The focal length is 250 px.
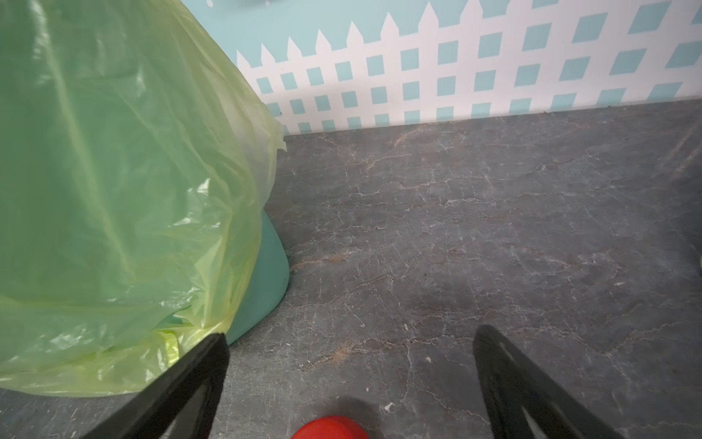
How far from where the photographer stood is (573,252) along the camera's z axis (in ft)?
0.78

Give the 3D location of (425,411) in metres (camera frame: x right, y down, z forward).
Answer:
(0.061, 0.142, 0.188)

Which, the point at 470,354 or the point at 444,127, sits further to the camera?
the point at 444,127

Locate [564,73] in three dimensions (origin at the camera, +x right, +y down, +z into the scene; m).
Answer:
(0.341, -0.200, 0.379)

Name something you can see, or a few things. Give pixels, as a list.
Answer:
- red screw lid (328, 429)

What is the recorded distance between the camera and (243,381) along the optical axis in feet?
0.77

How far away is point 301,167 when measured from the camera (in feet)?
1.48

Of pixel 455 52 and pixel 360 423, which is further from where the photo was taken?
pixel 455 52

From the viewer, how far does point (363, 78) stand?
0.46 metres

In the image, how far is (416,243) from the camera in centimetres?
28.7

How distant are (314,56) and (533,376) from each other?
0.52 meters

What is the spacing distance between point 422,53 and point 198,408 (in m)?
0.49

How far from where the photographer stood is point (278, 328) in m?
0.26

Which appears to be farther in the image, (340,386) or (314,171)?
(314,171)

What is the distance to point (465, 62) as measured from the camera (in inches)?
15.91

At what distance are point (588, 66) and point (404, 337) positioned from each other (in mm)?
460

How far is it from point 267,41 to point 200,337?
0.48m

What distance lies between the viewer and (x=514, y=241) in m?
0.26
